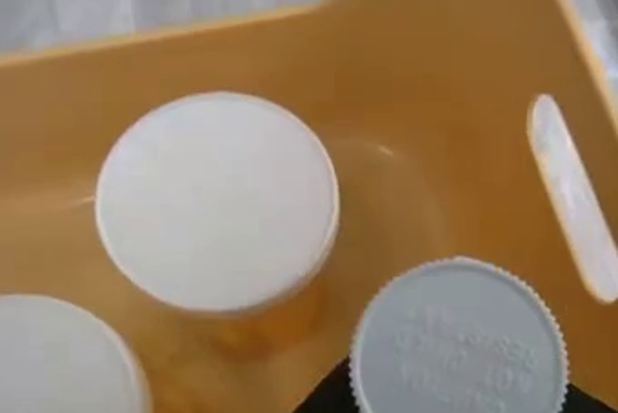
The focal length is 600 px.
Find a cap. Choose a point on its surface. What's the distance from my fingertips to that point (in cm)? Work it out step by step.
Where the fingertips would meet: at (447, 381), depth: about 10.9 cm
Cap: at (458, 348), depth: about 7.0 cm
Forward = object depth - fingertip depth = 7.0 - 10.9 = -3.9 cm
Right of the fingertips: about -0.2 cm
Down from the fingertips: about -1.1 cm
Distance = sqrt(forward^2 + right^2 + down^2) = sqrt((-3.9)^2 + (-0.2)^2 + (-1.1)^2) = 4.1 cm
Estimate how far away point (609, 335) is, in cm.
11.1
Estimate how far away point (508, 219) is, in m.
0.143
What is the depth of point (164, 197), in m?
0.105
